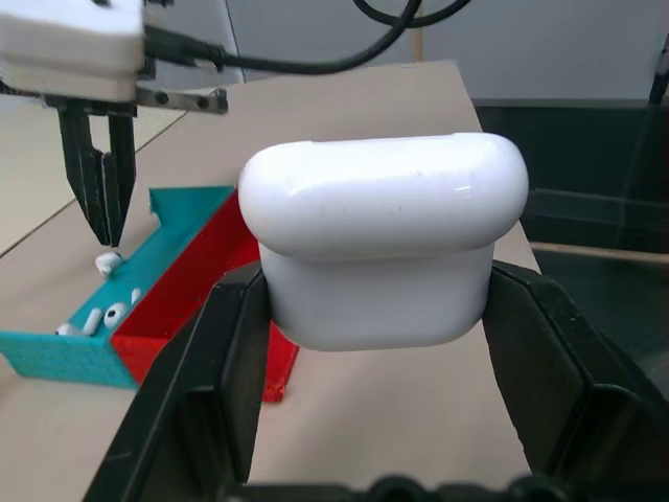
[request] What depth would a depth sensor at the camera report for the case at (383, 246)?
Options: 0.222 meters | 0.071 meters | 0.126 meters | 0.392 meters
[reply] 0.071 meters
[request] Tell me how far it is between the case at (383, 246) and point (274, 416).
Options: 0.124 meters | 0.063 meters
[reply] 0.124 meters
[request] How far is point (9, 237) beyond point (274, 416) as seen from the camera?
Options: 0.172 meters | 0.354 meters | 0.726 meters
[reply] 0.172 meters
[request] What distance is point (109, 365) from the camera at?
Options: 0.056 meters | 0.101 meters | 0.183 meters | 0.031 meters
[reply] 0.183 meters
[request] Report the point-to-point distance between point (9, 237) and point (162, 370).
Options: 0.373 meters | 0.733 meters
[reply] 0.373 meters
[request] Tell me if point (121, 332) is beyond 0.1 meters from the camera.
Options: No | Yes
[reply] Yes
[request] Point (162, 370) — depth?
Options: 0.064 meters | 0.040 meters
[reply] 0.064 meters
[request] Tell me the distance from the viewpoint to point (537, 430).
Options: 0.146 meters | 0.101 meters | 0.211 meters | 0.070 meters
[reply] 0.070 meters
